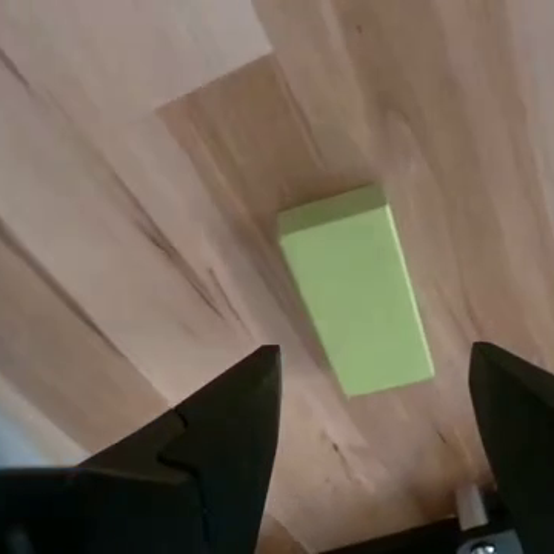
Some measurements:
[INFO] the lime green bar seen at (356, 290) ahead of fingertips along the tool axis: 2.9 centimeters
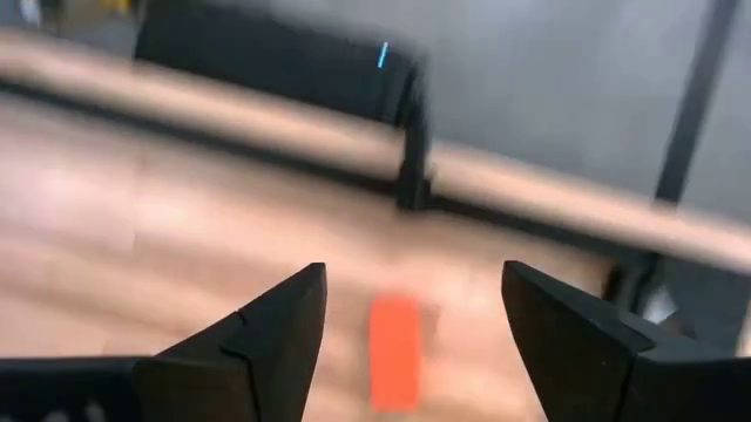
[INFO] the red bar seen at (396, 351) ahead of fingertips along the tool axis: 9.3 centimeters
